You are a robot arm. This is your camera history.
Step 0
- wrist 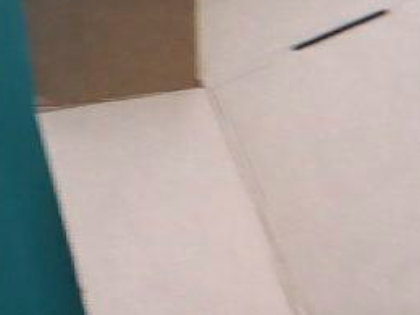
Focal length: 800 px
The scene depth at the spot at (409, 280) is 38.1 cm.
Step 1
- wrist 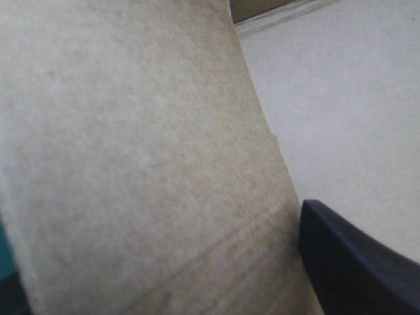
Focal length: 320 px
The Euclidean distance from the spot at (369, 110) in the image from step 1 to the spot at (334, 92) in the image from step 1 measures 1.9 cm.
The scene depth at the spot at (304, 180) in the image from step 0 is 42.6 cm.
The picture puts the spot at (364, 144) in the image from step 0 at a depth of 42.6 cm.
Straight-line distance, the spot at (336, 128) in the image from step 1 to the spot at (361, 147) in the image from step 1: 1.5 cm.
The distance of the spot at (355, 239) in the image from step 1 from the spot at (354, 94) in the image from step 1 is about 9.5 cm.
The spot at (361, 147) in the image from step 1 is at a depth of 16.1 cm.
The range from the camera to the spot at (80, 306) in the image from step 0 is 42.5 cm.
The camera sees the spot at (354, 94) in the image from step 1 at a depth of 16.2 cm.
